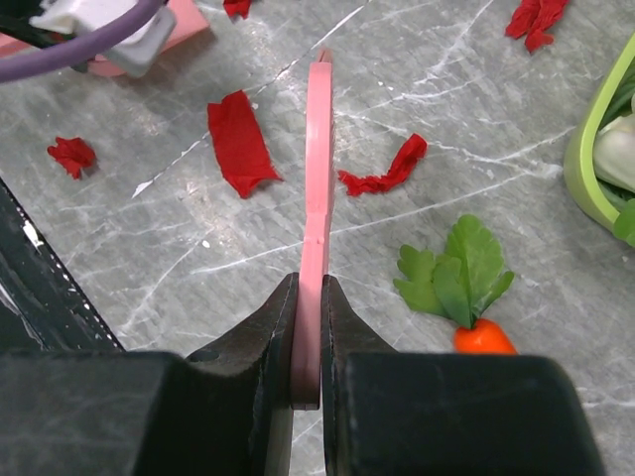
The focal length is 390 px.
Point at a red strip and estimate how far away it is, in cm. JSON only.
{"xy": [243, 159], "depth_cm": 37.4}
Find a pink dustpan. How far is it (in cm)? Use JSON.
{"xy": [190, 22], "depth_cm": 37.2}
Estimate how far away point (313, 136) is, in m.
0.15
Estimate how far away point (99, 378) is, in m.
0.03
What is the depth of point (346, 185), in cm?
36.8
